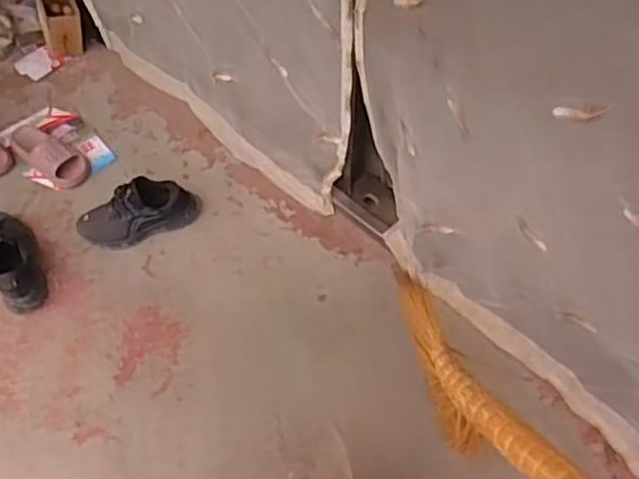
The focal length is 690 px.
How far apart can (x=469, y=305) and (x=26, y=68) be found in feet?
4.596

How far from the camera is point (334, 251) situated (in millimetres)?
1569

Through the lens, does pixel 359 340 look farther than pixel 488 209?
Yes

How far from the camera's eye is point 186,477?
1327 mm

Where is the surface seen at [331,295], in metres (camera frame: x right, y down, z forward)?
(0.028, 0.125, 1.521)

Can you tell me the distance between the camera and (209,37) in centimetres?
158.4

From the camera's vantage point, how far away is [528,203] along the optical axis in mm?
1154

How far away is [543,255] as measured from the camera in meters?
1.216

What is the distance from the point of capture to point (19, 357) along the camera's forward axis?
146.6cm

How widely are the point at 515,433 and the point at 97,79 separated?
1609mm

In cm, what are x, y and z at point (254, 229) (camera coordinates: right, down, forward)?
(-15.7, -2.5, 165.2)

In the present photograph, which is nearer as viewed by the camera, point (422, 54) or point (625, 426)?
point (422, 54)

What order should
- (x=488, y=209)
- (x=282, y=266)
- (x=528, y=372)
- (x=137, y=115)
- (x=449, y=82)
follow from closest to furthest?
(x=449, y=82), (x=488, y=209), (x=528, y=372), (x=282, y=266), (x=137, y=115)

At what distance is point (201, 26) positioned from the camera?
1.575 metres

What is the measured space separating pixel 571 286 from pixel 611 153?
0.344m

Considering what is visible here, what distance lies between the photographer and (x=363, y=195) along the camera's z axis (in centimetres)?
166.4

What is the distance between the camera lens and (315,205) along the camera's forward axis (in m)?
1.656

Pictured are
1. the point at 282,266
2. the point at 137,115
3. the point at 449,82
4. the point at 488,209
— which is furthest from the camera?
the point at 137,115

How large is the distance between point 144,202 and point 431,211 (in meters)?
0.650

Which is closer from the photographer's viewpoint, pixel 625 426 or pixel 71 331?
pixel 625 426

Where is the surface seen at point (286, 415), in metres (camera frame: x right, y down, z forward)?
(-0.067, 0.353, 1.384)

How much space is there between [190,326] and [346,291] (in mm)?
353

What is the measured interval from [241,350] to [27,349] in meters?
0.457
